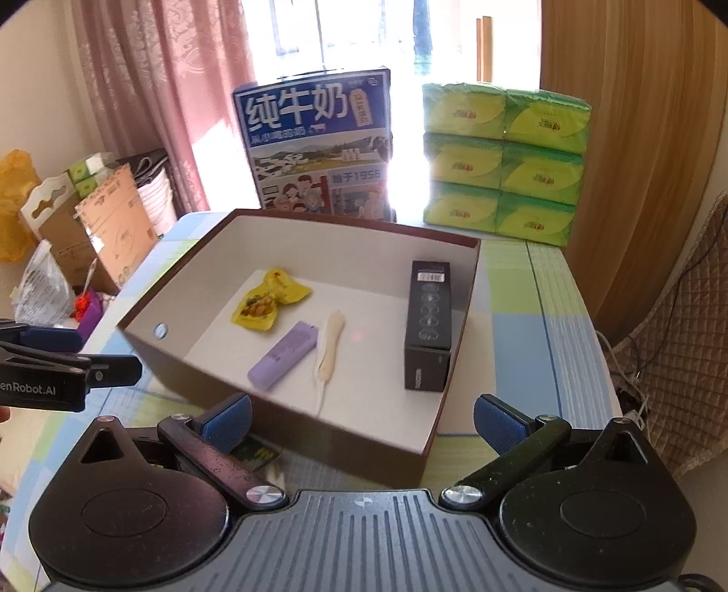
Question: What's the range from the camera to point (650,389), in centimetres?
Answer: 61.4 cm

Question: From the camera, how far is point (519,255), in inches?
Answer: 20.0 in

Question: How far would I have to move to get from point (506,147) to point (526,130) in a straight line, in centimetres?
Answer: 4.4 cm

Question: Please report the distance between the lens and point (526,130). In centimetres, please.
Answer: 40.7 cm

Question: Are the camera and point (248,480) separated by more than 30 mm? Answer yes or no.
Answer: Yes

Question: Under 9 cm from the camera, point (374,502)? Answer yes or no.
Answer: Yes

